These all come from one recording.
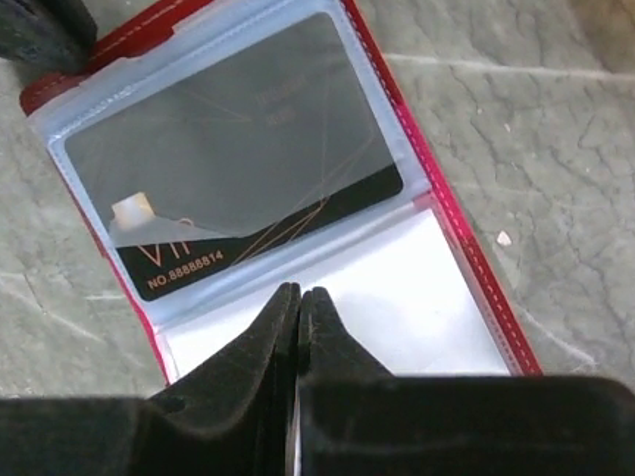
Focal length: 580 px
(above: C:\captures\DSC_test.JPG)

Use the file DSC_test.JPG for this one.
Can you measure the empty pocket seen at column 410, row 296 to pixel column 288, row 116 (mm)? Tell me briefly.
About 62 millimeters apart.
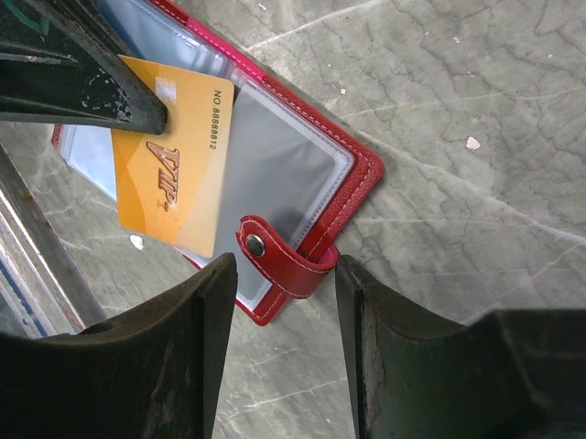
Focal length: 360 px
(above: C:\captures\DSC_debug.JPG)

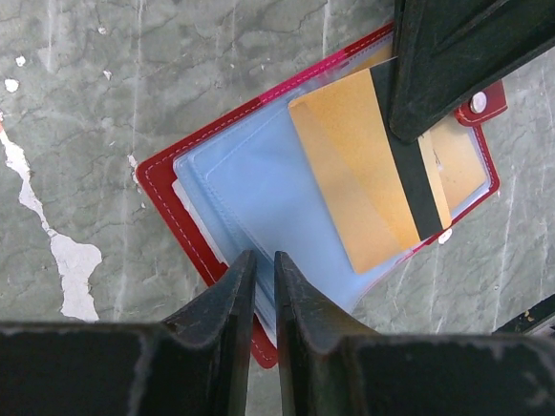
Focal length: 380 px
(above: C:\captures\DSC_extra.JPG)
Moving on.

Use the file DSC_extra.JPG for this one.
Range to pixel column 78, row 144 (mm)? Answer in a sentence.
Pixel column 78, row 144 sits about 132 millimeters away.
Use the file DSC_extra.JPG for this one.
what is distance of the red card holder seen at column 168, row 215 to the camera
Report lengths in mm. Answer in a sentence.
Its depth is about 143 millimeters.
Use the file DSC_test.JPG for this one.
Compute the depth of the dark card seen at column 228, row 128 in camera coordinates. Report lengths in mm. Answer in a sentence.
It's 163 millimeters away.
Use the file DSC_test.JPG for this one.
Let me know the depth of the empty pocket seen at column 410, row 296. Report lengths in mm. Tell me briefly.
Looks like 167 millimeters.
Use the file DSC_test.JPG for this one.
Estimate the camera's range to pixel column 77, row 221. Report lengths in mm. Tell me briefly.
Approximately 185 millimeters.
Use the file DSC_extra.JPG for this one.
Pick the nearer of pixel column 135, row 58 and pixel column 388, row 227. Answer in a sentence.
Pixel column 135, row 58 is closer.
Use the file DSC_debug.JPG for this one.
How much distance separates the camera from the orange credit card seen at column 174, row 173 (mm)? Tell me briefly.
Somewhere near 160 millimeters.
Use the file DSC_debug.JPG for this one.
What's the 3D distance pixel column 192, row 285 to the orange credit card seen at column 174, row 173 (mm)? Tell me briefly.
About 71 millimeters apart.
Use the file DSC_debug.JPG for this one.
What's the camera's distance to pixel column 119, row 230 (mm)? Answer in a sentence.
Pixel column 119, row 230 sits about 214 millimeters away.
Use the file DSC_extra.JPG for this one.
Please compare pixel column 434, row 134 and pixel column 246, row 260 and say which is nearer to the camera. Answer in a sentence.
That would be pixel column 246, row 260.
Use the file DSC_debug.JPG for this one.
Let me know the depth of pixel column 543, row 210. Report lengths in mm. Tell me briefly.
114 millimeters or so.
